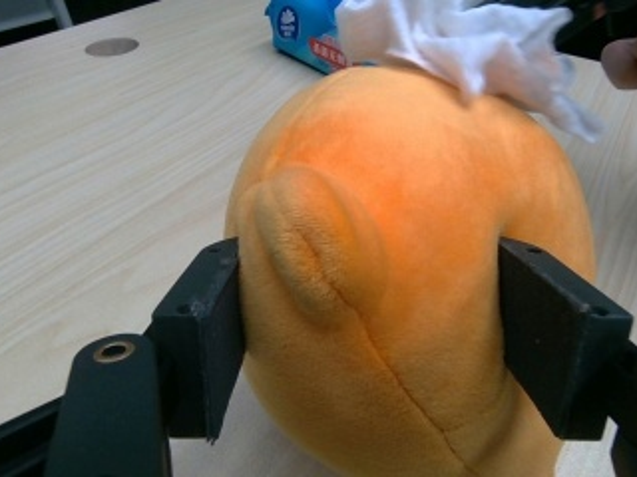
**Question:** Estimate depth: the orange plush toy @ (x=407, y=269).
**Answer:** about 3.1 in

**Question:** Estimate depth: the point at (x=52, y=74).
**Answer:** about 14.7 in

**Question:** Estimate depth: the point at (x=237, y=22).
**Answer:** about 18.5 in

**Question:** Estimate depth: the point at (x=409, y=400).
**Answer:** about 3.1 in

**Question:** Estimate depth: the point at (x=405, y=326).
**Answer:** about 3.1 in

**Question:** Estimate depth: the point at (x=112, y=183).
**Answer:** about 10.3 in

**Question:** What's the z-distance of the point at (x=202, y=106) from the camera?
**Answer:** about 13.0 in

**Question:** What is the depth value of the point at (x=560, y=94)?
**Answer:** about 4.5 in

